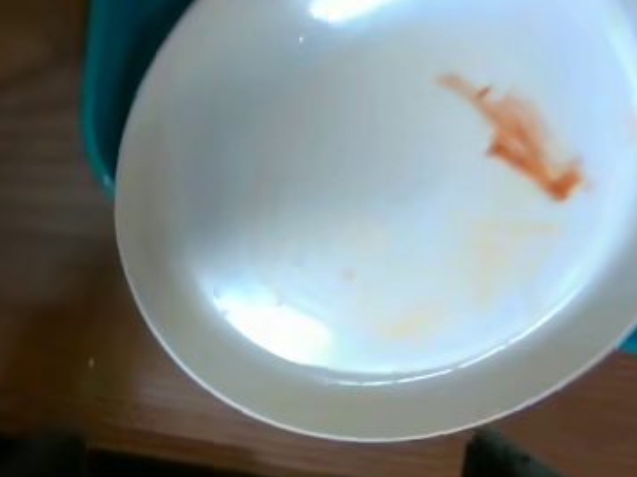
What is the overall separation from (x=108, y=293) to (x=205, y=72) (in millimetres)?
107

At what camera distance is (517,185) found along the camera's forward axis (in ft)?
0.656

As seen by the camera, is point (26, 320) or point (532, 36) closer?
point (532, 36)

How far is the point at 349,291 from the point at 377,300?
12 mm

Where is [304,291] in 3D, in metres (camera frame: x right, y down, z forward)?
(-0.006, 0.020, 0.215)

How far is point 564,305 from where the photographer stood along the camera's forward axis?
0.741ft

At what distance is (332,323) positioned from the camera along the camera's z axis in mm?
224

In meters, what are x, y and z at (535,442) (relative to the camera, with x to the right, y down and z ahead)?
(0.108, 0.103, 0.299)

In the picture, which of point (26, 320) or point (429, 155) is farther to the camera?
point (26, 320)

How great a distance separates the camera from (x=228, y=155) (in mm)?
182

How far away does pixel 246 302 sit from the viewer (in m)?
0.212

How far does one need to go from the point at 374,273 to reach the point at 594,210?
0.255 ft

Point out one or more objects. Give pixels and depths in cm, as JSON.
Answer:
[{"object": "smeared white plate", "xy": [397, 192], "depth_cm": 19.8}]

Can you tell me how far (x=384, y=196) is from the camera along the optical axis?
19.8 cm

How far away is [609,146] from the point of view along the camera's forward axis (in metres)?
0.193

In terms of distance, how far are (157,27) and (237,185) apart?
5.3 cm

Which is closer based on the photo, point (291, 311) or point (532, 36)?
point (532, 36)

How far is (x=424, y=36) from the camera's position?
17.0cm
